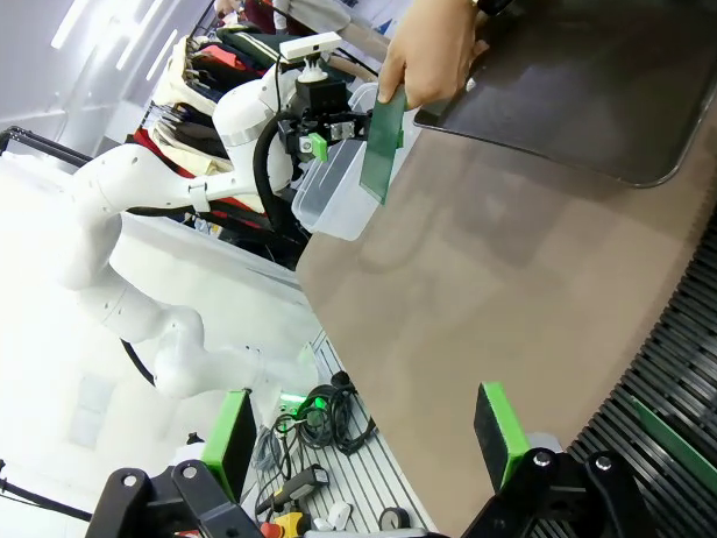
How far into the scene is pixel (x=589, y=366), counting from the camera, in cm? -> Roughly 36 cm.
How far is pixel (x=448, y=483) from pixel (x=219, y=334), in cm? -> Roughly 180 cm.
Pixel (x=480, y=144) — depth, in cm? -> Roughly 64 cm.
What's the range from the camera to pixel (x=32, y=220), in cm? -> Roughly 147 cm.
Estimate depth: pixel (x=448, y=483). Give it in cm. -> Roughly 44 cm.
